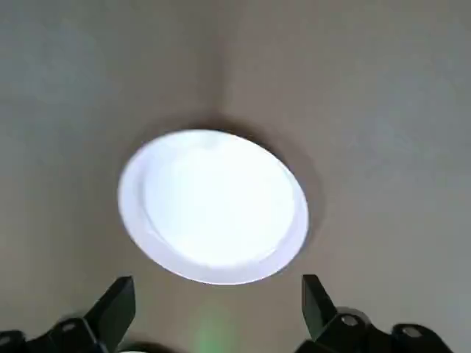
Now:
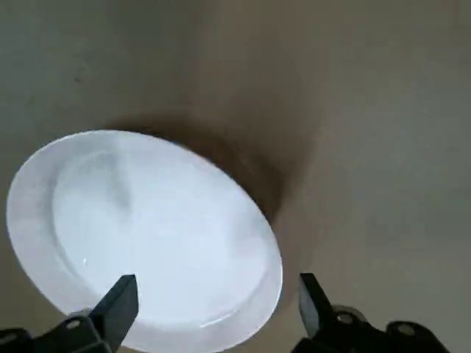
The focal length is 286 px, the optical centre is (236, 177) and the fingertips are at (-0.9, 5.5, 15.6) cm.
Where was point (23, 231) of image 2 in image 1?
[128, 206]
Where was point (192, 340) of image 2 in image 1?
[243, 273]
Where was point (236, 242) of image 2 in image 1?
[272, 199]
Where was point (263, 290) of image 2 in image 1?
[293, 231]
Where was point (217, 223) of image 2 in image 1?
[259, 188]
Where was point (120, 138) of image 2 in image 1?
[195, 137]
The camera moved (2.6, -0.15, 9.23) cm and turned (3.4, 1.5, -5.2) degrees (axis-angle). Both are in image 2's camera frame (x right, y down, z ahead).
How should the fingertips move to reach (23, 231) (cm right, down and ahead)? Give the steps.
In image 1: (128, 206)
Lens distortion: small
With the camera's turn undone = (128, 206) rotated by (-3.4, -1.5, 5.2) degrees = (116, 213)
Shift in x = 116 − 23 = 93 px
Pixels from centre = 116 − 236 = -120 px
Depth = (focal length × move right − pixels from centre × move ahead) / shift = (286 × 2.6 − (-120) × 9.23) / 93 = (743.6 − (-1107.6)) / 93 = 1851.2 / 93 = 19.9 cm
Right of the camera ≈ -15.0 cm
Down from the camera ≈ 3.8 cm
Offset = (right, down, depth) − fingertips = (-15.0, 3.8, 19.9) − (-0.9, 5.5, 15.6) = (-14.1, -1.7, 4.3) cm
If I closed now, would that point be between the fingertips? no
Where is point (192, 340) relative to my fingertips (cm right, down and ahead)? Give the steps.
In image 1: (243, 273)
Lens distortion: small
With the camera's turn undone = (243, 273) rotated by (-3.4, -1.5, 5.2) degrees = (226, 292)
Shift in y = 292 − 340 = -48 px
Pixels from centre = 292 − 177 = 115 px
Depth = (focal length × move down − pixels from centre × move ahead) / shift = (286 × (-0.15) − 115 × 9.23) / (-48) = (-42.9 − 1061.45) / (-48) = -1104.35 / (-48) = 23.0 cm
Right of the camera ≈ -3.6 cm
Down from the camera ≈ 13.3 cm
Offset = (right, down, depth) − fingertips = (-3.6, 13.3, 23.0) − (-0.9, 5.5, 15.6) = (-2.7, 7.8, 7.4) cm
If I closed now, would that point be between the fingertips? no
